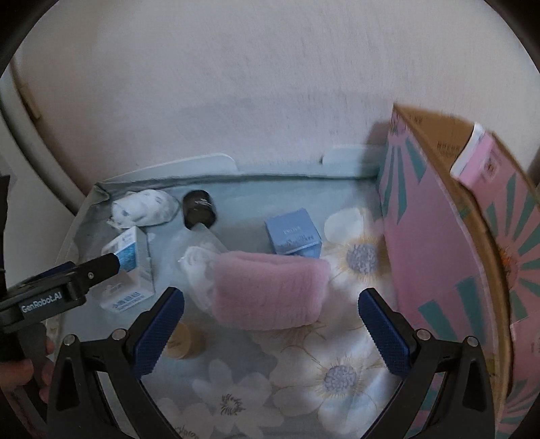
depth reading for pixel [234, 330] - 6.8 inches
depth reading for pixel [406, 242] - 5.8 inches
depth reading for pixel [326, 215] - 8.7 inches
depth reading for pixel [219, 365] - 6.1 inches
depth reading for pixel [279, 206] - 9.3 inches
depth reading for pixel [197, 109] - 7.0 inches
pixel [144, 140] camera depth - 8.1 inches
